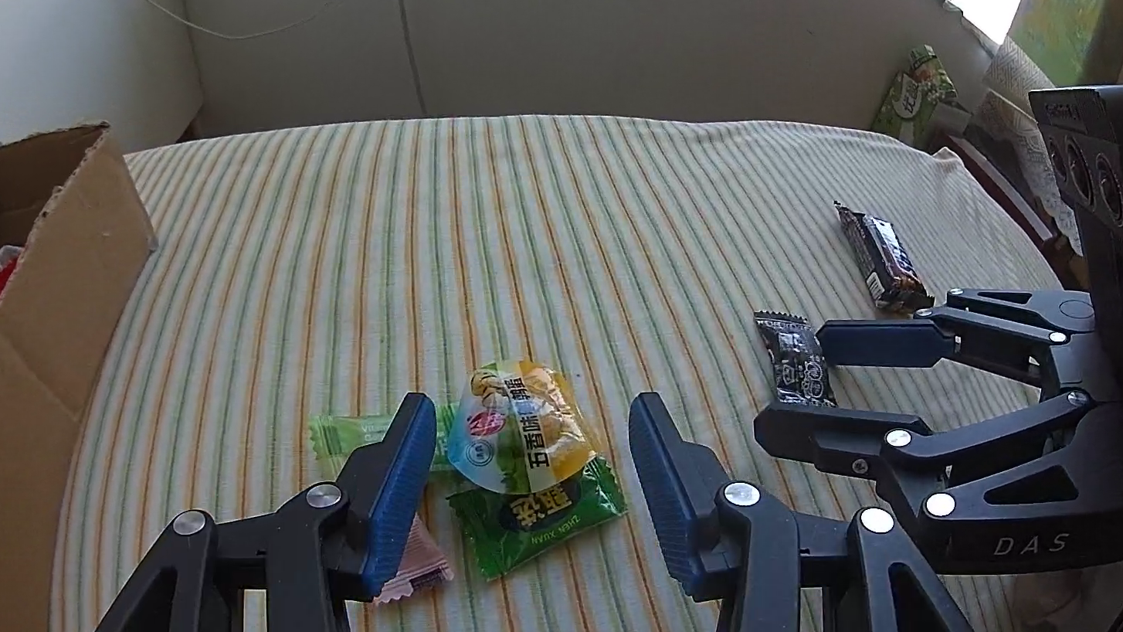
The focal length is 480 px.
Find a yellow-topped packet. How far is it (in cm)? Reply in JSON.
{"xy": [518, 436], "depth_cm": 11.7}
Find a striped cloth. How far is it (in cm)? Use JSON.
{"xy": [342, 268], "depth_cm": 17.0}
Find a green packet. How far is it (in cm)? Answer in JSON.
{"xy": [510, 530], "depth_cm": 11.2}
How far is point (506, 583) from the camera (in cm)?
10.5
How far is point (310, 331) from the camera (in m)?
0.149
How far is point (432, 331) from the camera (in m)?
0.156
